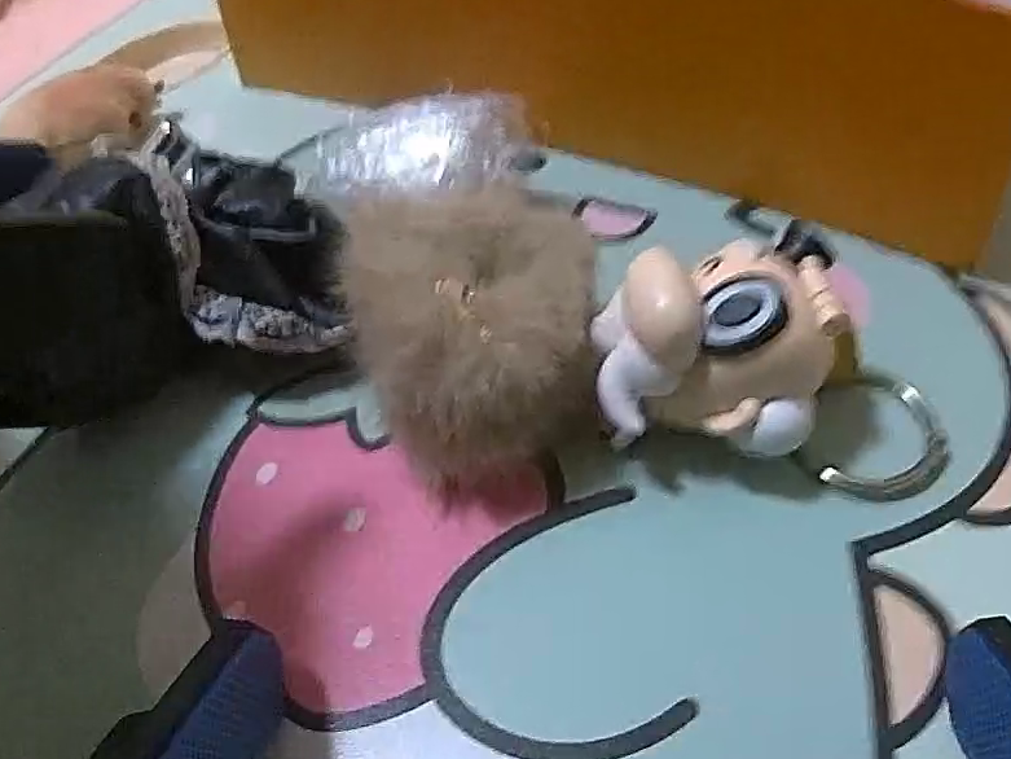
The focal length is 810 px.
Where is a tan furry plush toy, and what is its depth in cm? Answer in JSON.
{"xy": [467, 295], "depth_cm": 12.2}
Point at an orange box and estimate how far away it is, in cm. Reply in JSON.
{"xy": [820, 33], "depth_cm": 14.7}
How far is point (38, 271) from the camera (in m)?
0.10
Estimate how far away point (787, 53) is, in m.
0.15
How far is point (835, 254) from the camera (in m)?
0.18
